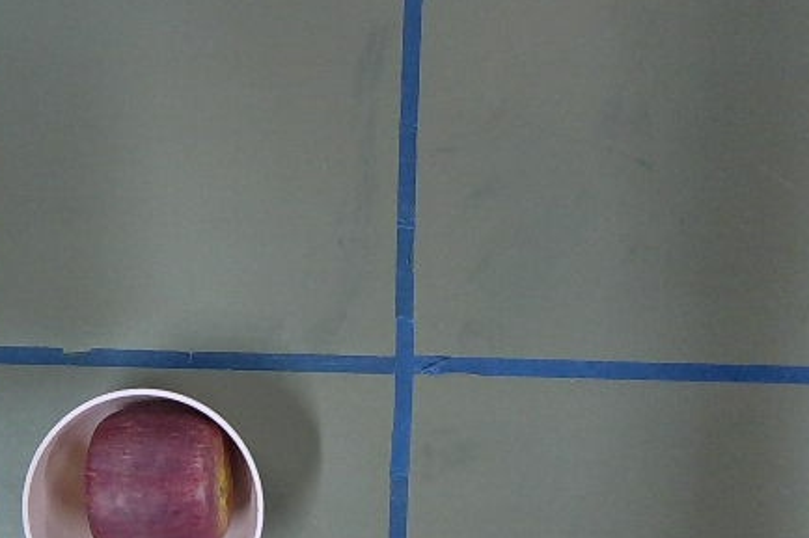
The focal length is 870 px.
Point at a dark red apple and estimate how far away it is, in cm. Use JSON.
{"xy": [159, 468], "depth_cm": 41.2}
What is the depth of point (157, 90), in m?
0.476
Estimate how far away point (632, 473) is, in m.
0.476
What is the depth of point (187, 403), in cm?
42.6
